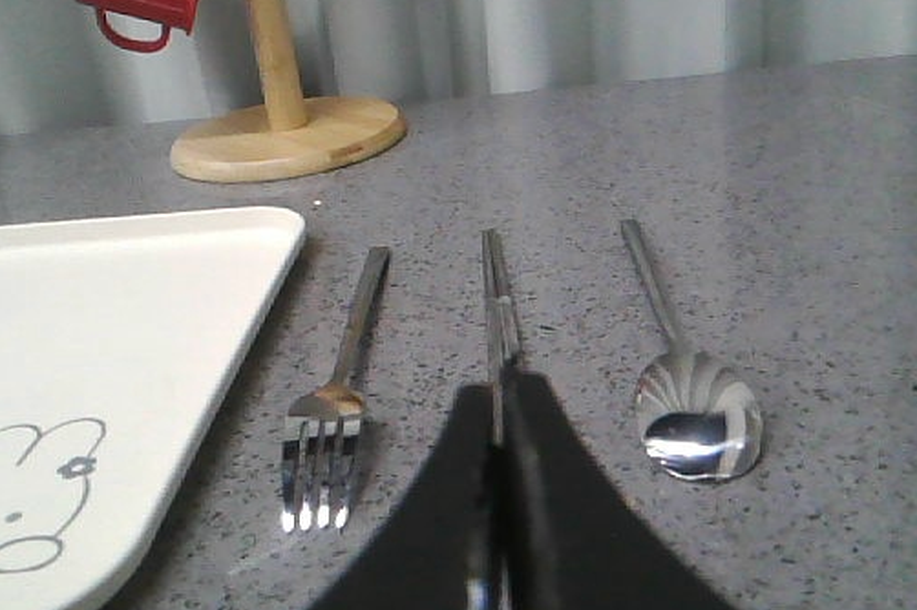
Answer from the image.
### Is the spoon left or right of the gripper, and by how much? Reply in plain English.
0.06m right or so.

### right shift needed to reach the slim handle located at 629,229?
Yes.

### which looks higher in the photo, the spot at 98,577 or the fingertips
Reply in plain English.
In the photo, the fingertips appear higher than the spot at 98,577.

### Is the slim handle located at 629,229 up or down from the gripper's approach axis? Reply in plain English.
The gripper should go down.

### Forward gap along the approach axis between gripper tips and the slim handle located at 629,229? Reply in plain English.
The slim handle located at 629,229: 0.29m.

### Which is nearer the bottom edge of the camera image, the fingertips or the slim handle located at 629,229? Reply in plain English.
The fingertips are nearer the bottom of the camera image than the slim handle located at 629,229.

